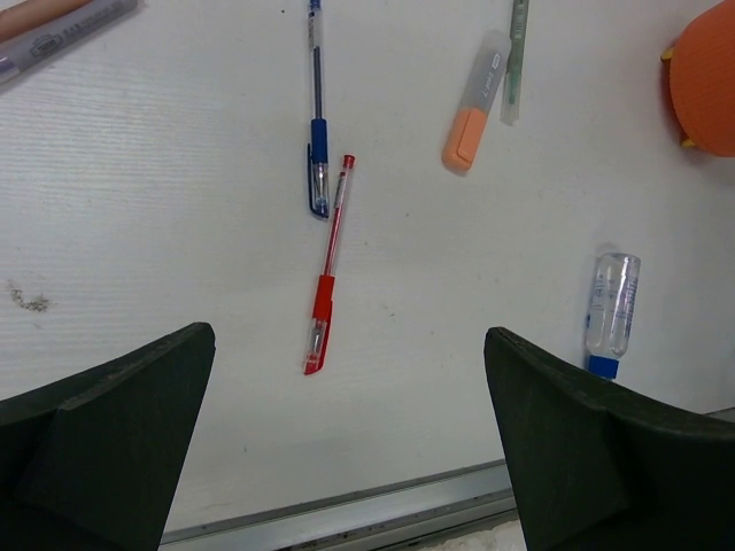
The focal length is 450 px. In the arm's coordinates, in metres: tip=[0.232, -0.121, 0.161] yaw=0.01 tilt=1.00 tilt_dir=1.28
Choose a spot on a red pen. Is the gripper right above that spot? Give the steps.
Red pen: pixel (323, 303)
Going straight down, the gripper lands at: (257, 320)
Gap right in the image ≈ 0.042 m
Gap up in the image ≈ 0.011 m
Image right, in the arm's axes = (cos(yaw), sin(yaw)) = (cos(0.01), sin(0.01)) = (1.000, 0.010)
Image up, in the arm's axes = (-sin(yaw), cos(yaw)) = (-0.010, 1.000)
Move = gap right × image right + gap up × image up = 0.042 × (1.000, 0.010) + 0.011 × (-0.010, 1.000) = (0.042, 0.011) m
Goal = tip + move = (0.232, -0.121) + (0.042, 0.011) = (0.274, -0.110) m
Distance to move = √(0.042² + 0.011²) = 0.043 m
Lined up (within 0.02 m)? 0.043 ≥ 0.02, so no
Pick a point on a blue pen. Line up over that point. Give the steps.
Blue pen: pixel (317, 157)
Going straight down, the gripper lands at: (257, 320)
Gap right in the image ≈ 0.036 m
Gap up in the image ≈ 0.107 m
Image right, in the arm's axes = (cos(yaw), sin(yaw)) = (cos(0.01), sin(0.01)) = (1.000, 0.010)
Image up, in the arm's axes = (-sin(yaw), cos(yaw)) = (-0.010, 1.000)
Move = gap right × image right + gap up × image up = 0.036 × (1.000, 0.010) + 0.107 × (-0.010, 1.000) = (0.035, 0.107) m
Goal = tip + move = (0.232, -0.121) + (0.035, 0.107) = (0.267, -0.014) m
Distance to move = √(0.035² + 0.107²) = 0.113 m
Lined up already (within 0.02 m)? 0.113 ≥ 0.02, so no
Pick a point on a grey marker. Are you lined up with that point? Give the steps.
Grey marker: pixel (57, 35)
Going straight down, the gripper lands at: (257, 320)
Gap right in the image ≈ -0.110 m
Gap up in the image ≈ 0.154 m
Image right, in the arm's axes = (cos(yaw), sin(yaw)) = (cos(0.01), sin(0.01)) = (1.000, 0.010)
Image up, in the arm's axes = (-sin(yaw), cos(yaw)) = (-0.010, 1.000)
Move = gap right × image right + gap up × image up = -0.110 × (1.000, 0.010) + 0.154 × (-0.010, 1.000) = (-0.112, 0.153) m
Goal = tip + move = (0.232, -0.121) + (-0.112, 0.153) = (0.120, 0.032) m
Distance to move = √((-0.112)² + 0.153²) = 0.190 m
Lined up (within 0.02 m)? 0.190 ≥ 0.02, so no
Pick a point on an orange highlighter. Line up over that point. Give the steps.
Orange highlighter: pixel (488, 69)
Going straight down, the gripper lands at: (257, 320)
Gap right in the image ≈ 0.174 m
Gap up in the image ≈ 0.195 m
Image right, in the arm's axes = (cos(yaw), sin(yaw)) = (cos(0.01), sin(0.01)) = (1.000, 0.010)
Image up, in the arm's axes = (-sin(yaw), cos(yaw)) = (-0.010, 1.000)
Move = gap right × image right + gap up × image up = 0.174 × (1.000, 0.010) + 0.195 × (-0.010, 1.000) = (0.172, 0.197) m
Goal = tip + move = (0.232, -0.121) + (0.172, 0.197) = (0.404, 0.076) m
Distance to move = √(0.172² + 0.197²) = 0.262 m
Lined up already (within 0.02 m)? 0.262 ≥ 0.02, so no
